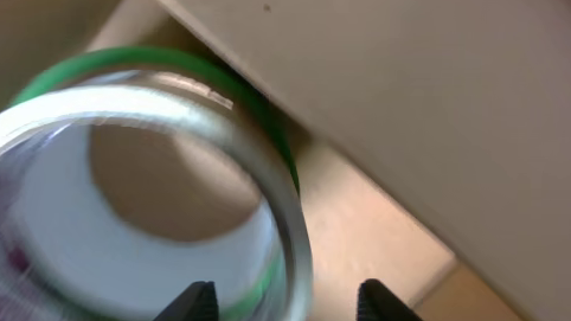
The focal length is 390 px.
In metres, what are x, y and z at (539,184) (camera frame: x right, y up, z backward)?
(0.057, -0.005, -0.085)

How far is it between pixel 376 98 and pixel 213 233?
4.81 inches

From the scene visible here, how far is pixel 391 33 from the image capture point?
0.075m

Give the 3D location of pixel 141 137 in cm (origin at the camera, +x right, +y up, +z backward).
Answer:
(-5.9, 0.9, -15.9)

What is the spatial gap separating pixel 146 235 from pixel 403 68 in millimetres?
136

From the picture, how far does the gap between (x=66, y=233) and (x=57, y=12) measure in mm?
87

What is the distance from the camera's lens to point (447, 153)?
0.072 meters

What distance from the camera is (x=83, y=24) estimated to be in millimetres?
146

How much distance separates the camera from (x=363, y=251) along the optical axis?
17.6cm

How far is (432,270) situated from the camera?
0.599ft

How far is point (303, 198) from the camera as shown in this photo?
16.8cm

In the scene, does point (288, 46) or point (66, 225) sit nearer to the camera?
point (288, 46)

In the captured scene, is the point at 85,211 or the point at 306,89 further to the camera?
the point at 85,211

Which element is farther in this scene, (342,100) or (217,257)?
(217,257)

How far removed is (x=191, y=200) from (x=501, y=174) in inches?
4.85

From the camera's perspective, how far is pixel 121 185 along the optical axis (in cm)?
16.2

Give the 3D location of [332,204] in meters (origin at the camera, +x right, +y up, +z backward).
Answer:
(0.021, -0.019, -0.169)

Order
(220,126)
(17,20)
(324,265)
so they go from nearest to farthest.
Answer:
(220,126) → (17,20) → (324,265)

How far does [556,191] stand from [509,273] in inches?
1.16

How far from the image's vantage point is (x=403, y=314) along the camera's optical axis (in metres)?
0.071

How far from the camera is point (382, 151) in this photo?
0.212 feet

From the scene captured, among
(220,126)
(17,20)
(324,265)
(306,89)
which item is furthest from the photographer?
(324,265)

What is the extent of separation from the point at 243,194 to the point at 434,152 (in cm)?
10.8
